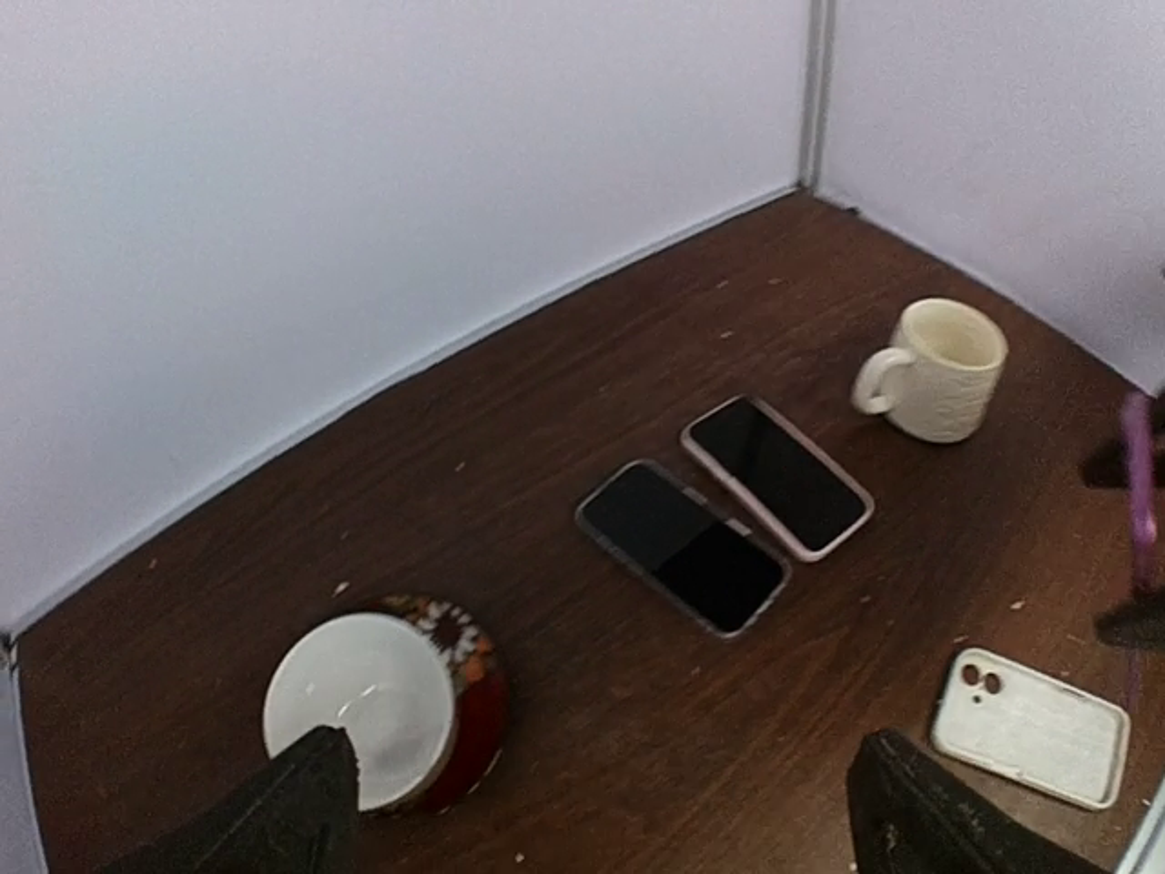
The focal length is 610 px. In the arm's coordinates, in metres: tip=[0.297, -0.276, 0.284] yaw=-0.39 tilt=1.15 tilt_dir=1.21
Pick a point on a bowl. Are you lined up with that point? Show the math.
Bowl: at (366, 674)
Where the gripper would land if lowered straight down: (638, 866)
Offset right in the picture ≈ -0.163 m
Offset up in the picture ≈ 0.104 m
Picture right, in the arm's axes = (cos(yaw), sin(yaw)) = (cos(-0.39), sin(-0.39)) = (0.925, -0.380)
Picture up, in the arm's axes = (-sin(yaw), cos(yaw)) = (0.380, 0.925)
Move = offset right · picture right + offset up · picture up = -0.163 · (0.925, -0.380) + 0.104 · (0.380, 0.925) = (-0.111, 0.158) m
New position = tip + move = (0.297, -0.276) + (-0.111, 0.158) = (0.186, -0.118) m
Length of the move = √((-0.111)² + 0.158²) = 0.193 m
Lined up (within 0.02 m)? 0.193 ≥ 0.02, so no
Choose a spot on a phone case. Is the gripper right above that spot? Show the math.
Phone case: at (1009, 720)
Where the gripper would land if lowered straight down: (638, 866)
Offset right in the picture ≈ 0.249 m
Offset up in the picture ≈ 0.059 m
Picture right, in the arm's axes = (cos(yaw), sin(yaw)) = (cos(-0.39), sin(-0.39)) = (0.925, -0.380)
Picture up, in the arm's axes = (-sin(yaw), cos(yaw)) = (0.380, 0.925)
Move = offset right · picture right + offset up · picture up = 0.249 · (0.925, -0.380) + 0.059 · (0.380, 0.925) = (0.253, -0.040) m
New position = tip + move = (0.297, -0.276) + (0.253, -0.040) = (0.550, -0.316) m
Length of the move = √(0.253² + (-0.040)²) = 0.256 m
Lined up (within 0.02 m)? 0.256 ≥ 0.02, so no
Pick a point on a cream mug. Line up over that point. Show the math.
Cream mug: at (932, 383)
Where the gripper would land if lowered straight down: (638, 866)
Offset right in the picture ≈ 0.246 m
Offset up in the picture ≈ 0.310 m
Picture right, in the arm's axes = (cos(yaw), sin(yaw)) = (cos(-0.39), sin(-0.39)) = (0.925, -0.380)
Picture up, in the arm's axes = (-sin(yaw), cos(yaw)) = (0.380, 0.925)
Move = offset right · picture right + offset up · picture up = 0.246 · (0.925, -0.380) + 0.310 · (0.380, 0.925) = (0.345, 0.193) m
New position = tip + move = (0.297, -0.276) + (0.345, 0.193) = (0.642, -0.083) m
Length of the move = √(0.345² + 0.193²) = 0.395 m
Lined up to begin with (within 0.02 m)? 0.395 ≥ 0.02, so no
